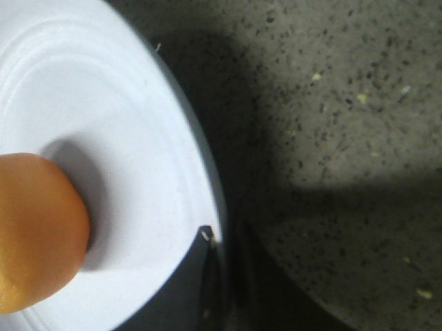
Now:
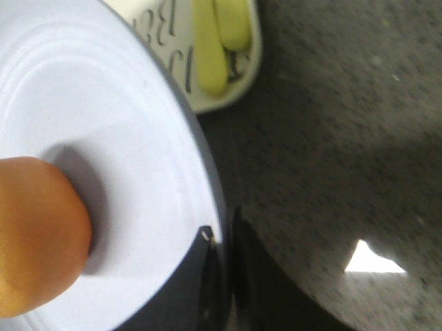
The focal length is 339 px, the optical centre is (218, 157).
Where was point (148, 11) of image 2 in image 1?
out of view
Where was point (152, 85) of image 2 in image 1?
moved
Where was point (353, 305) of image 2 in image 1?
hidden
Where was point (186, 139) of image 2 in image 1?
moved
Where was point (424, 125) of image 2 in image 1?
out of view
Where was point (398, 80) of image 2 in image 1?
out of view
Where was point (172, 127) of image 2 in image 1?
moved
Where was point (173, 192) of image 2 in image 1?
moved
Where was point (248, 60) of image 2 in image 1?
out of view
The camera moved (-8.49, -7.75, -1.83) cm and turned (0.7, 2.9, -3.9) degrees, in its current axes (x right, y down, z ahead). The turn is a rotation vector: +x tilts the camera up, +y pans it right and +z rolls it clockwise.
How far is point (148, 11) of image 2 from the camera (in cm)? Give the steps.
In image 1: out of view, so can't triangulate
Depth ≈ 25.2 cm
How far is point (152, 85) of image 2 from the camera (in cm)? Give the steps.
In image 1: it moved, so can't triangulate
Depth ≈ 11.7 cm
